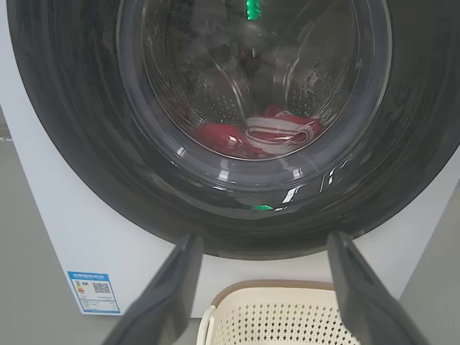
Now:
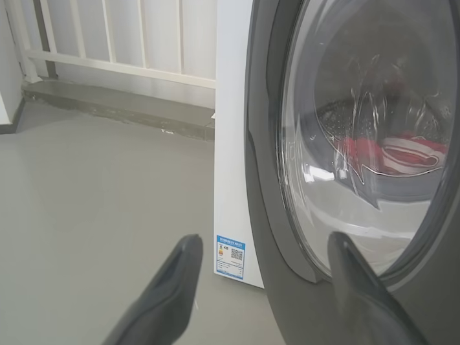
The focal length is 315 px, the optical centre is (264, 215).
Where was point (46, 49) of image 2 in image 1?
out of view
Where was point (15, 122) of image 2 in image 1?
out of view
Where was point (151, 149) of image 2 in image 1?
out of view
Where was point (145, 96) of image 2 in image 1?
out of view
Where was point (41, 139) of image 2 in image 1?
out of view
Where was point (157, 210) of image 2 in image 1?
[0, 246]
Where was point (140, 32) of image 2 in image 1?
out of view
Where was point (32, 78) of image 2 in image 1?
out of view
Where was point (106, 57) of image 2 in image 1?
out of view
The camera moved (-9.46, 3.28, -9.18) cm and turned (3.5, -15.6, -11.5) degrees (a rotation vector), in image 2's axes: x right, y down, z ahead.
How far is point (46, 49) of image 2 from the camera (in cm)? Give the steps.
Match in image 1: out of view, so can't triangulate
Depth ~ 155.7 cm
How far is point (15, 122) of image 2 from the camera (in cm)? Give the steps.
Match in image 1: out of view, so can't triangulate
Depth ~ 146.5 cm
